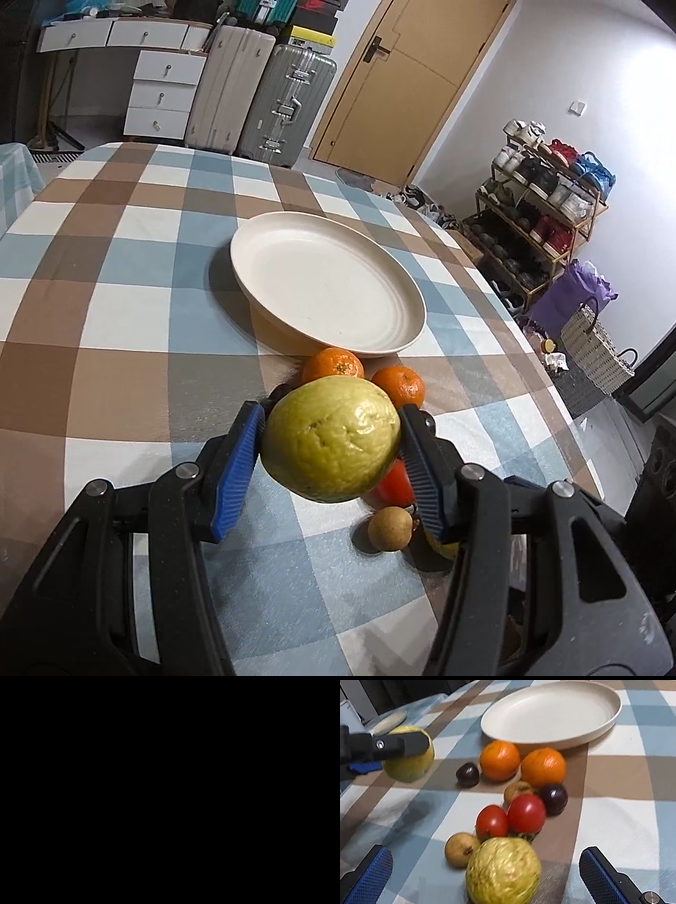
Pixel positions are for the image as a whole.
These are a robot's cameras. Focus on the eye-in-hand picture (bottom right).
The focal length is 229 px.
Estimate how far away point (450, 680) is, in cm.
201.2
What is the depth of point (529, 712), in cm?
33.9
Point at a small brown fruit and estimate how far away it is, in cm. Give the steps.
Pixel: (461, 849)
Opposite edges: (449, 865), (470, 833)
Size in the image = √((470 - 449)² + (865 - 833)²) = 38 px
Real size ≈ 2.9 cm
Distance from the camera = focal length · real size / size in the image = 229 · 2.9 / 38 = 17.5 cm
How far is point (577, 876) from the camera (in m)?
0.138
